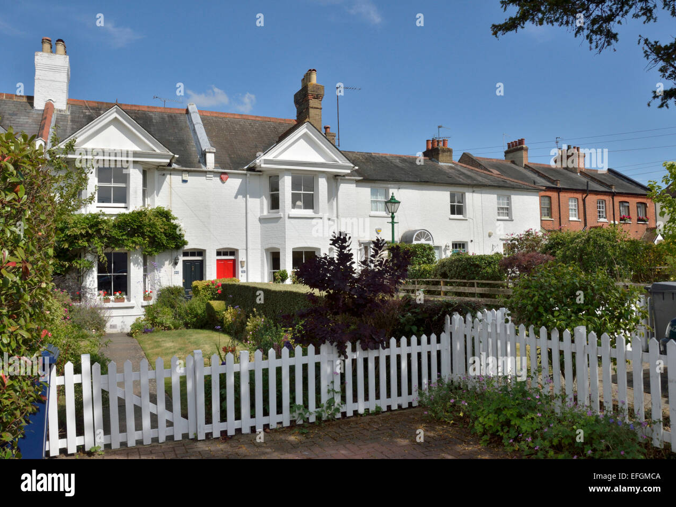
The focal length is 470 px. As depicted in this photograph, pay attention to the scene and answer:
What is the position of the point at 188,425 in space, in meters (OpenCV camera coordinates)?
(-1.80, 2.08, 5.75)

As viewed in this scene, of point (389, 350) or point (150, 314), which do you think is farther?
point (150, 314)

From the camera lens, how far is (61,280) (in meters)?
16.5

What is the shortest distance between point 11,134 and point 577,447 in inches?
231

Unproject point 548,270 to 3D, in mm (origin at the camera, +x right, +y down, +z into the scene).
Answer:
(2981, 234, 6706)

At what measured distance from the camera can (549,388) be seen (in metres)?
5.81

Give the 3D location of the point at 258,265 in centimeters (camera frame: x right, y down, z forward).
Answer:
(-348, 54, 2086)

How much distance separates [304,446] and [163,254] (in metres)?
15.1

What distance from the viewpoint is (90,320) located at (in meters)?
14.4

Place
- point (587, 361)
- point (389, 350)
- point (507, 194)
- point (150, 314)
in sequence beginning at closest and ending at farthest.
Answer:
point (587, 361) → point (389, 350) → point (150, 314) → point (507, 194)

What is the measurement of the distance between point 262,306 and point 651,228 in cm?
3381

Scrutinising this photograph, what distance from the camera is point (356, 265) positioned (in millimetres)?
23448

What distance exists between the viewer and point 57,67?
19.6 meters

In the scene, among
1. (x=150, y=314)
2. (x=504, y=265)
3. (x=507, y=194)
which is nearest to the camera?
(x=150, y=314)

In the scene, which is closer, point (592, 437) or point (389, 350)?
point (592, 437)

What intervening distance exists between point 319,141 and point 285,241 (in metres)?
4.74

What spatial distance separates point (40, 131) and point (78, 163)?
18.9 feet

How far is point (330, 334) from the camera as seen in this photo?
6.26 metres

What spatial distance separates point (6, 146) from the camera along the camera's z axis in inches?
146

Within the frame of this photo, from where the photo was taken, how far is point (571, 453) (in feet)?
15.4

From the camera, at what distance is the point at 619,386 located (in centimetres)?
501

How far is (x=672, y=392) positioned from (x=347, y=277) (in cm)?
377

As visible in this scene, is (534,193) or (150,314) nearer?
(150,314)
